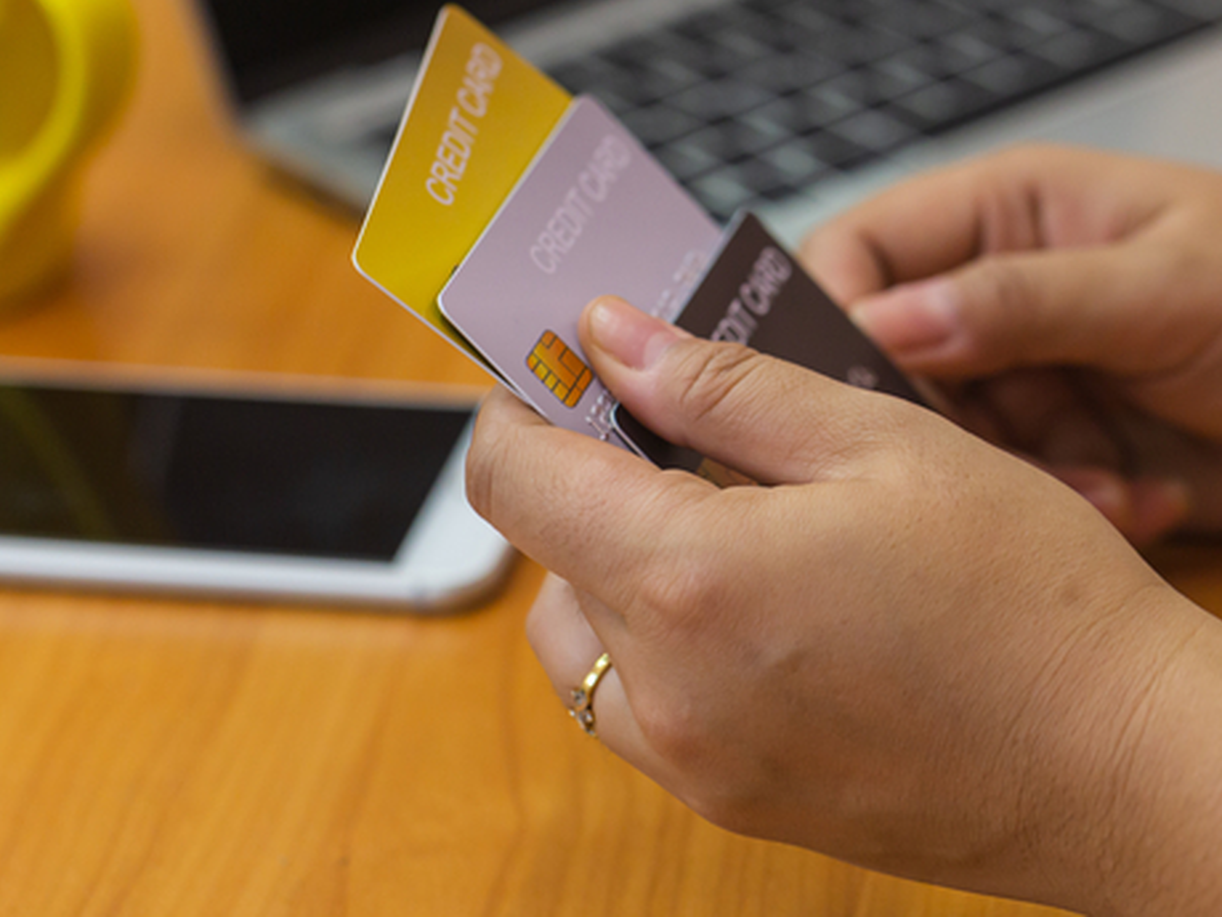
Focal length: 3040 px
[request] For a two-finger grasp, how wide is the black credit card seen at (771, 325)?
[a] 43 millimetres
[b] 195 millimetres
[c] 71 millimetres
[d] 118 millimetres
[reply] a
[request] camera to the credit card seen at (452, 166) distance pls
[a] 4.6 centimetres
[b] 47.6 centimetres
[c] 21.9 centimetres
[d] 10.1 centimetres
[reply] b
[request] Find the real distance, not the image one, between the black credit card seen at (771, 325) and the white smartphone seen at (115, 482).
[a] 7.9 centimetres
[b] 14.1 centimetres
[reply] b
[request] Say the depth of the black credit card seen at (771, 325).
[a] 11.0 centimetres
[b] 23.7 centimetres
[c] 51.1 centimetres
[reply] c
